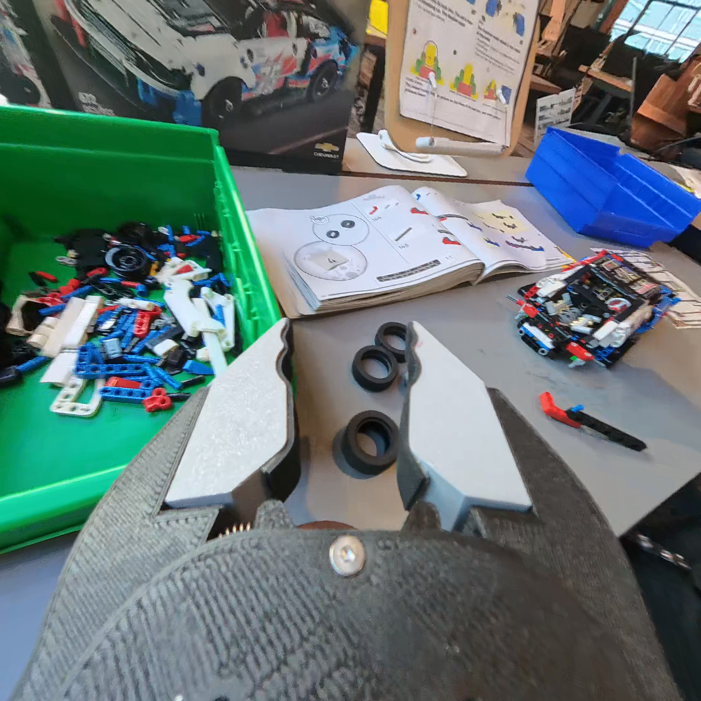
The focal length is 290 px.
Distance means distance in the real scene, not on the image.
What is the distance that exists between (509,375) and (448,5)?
564 millimetres

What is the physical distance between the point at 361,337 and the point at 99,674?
10.68 inches

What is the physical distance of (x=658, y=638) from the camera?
0.219 m

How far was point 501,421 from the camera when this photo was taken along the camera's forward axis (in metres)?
0.080

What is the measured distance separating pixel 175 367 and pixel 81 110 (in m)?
0.431

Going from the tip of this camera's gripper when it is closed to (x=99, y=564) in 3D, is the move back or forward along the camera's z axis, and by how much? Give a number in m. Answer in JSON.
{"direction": "back", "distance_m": 0.100}

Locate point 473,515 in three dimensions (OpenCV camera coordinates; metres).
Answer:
(0.025, 0.034, 0.061)

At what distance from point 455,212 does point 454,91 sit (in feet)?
0.766

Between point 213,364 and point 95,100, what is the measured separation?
0.440 metres

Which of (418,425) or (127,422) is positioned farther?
(127,422)

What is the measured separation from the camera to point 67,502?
0.132 meters

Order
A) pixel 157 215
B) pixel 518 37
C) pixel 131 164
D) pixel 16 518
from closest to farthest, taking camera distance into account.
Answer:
pixel 16 518
pixel 131 164
pixel 157 215
pixel 518 37

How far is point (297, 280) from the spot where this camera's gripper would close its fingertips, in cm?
18.3

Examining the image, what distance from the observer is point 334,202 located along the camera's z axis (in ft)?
1.480

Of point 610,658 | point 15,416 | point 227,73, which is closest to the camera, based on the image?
point 610,658

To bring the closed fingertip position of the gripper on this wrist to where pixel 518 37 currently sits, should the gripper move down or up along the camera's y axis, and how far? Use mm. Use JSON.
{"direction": "up", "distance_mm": 545}

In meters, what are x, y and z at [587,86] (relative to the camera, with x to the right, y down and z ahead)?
(2.475, -2.761, 3.074)

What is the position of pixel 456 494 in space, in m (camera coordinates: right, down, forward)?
(0.023, 0.031, 0.063)

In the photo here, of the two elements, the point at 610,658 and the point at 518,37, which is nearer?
the point at 610,658

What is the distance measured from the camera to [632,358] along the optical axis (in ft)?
1.250

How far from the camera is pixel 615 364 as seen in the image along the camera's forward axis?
0.366 meters

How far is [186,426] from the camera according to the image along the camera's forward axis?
7.8 cm

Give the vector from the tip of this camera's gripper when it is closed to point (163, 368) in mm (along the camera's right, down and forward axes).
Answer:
(-145, 29, 76)

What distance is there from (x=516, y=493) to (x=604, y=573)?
0.67 inches

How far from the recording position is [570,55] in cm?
345.3

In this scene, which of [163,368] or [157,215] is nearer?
[163,368]

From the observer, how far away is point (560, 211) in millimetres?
641
